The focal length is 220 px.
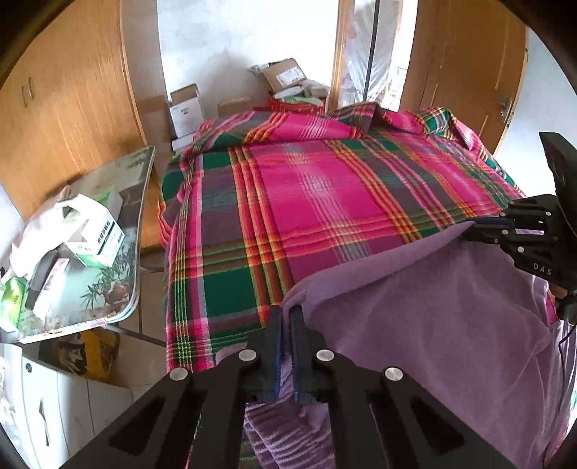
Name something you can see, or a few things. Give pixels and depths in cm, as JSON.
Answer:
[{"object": "purple garment", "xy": [414, 307], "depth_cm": 14.0}, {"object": "cluttered side table", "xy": [142, 201], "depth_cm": 40.6}, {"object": "plaid bedspread", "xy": [307, 201], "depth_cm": 21.6}]

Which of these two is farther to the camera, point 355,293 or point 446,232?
point 446,232

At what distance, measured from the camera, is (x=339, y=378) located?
0.063 m

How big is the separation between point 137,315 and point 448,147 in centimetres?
114.5

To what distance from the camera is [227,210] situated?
0.668 ft

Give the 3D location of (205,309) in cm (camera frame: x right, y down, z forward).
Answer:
(-5.8, 4.1, 14.8)

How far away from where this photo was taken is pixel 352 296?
0.140m

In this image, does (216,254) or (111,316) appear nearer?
(216,254)

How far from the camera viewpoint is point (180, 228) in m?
0.192

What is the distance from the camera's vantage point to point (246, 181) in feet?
0.754

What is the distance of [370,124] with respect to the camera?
34.1 centimetres

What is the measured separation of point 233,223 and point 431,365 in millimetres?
198

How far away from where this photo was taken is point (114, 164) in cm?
52.1

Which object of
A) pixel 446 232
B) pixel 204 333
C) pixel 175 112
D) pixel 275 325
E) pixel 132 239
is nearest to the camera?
pixel 275 325

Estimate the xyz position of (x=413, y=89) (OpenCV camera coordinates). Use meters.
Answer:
(1.039, -1.337, 1.203)

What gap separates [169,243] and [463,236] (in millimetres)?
297

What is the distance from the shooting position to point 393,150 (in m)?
0.306

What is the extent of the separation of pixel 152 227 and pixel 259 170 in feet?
2.650
